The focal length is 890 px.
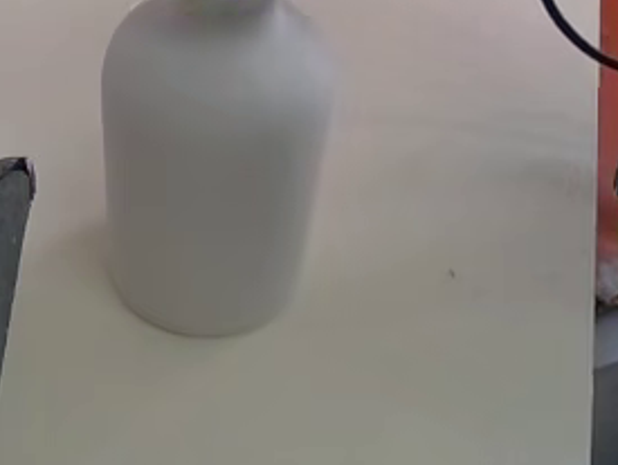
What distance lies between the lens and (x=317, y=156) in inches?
11.54

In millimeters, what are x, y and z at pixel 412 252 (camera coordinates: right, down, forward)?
(41, 7, 364)

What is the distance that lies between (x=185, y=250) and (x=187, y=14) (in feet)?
0.264

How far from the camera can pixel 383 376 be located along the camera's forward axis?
323 mm

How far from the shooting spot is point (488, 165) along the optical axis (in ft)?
1.326

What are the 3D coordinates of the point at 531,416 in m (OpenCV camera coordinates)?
(0.075, 0.062, 0.319)

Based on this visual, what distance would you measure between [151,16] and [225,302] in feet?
0.342

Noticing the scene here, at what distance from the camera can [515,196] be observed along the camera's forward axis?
1.286 ft

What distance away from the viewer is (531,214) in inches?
15.17

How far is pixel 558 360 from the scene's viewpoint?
1.105 feet

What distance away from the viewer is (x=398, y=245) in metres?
0.365

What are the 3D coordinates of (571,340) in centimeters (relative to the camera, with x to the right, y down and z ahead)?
(9.6, 3.9, 34.3)

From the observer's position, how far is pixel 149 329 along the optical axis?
324mm

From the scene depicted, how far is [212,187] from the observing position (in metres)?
0.272

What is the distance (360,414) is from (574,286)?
0.107m
